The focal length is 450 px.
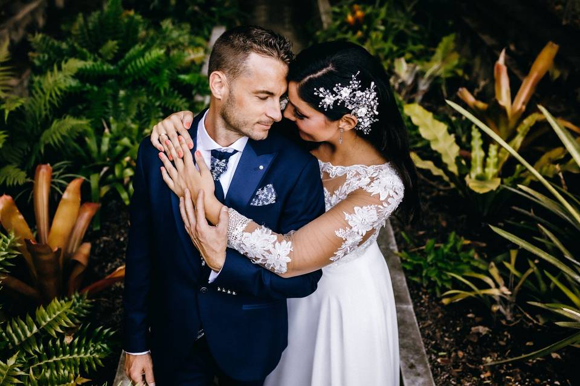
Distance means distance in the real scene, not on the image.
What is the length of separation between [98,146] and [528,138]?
163 inches

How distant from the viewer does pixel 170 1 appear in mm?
7574

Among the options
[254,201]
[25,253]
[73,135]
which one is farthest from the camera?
[73,135]

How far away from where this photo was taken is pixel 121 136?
4473 millimetres

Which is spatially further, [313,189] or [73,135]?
[73,135]

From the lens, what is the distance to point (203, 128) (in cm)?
207

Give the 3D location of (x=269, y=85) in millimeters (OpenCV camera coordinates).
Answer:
(-90, -464, 1926)

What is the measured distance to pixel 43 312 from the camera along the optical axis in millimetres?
2426

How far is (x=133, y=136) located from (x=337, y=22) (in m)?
4.44

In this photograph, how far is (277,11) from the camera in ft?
31.8

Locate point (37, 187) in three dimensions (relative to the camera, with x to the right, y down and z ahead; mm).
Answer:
(-1761, -40, 3117)

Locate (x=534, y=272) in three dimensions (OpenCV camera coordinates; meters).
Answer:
(1.79, 0.59, 3.29)

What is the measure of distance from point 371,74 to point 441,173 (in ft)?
7.55

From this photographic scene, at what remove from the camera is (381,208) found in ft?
7.16

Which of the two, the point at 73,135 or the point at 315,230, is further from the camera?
the point at 73,135

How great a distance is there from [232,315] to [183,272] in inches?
11.7

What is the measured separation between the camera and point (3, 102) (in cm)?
406

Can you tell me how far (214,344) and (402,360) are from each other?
1.54 metres

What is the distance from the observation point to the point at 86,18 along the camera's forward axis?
6211 mm

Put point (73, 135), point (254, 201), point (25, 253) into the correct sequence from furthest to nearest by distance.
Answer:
1. point (73, 135)
2. point (25, 253)
3. point (254, 201)

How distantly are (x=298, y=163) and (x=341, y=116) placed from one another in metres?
0.39

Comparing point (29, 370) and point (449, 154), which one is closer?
point (29, 370)

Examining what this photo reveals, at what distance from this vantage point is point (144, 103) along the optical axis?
4.85 meters
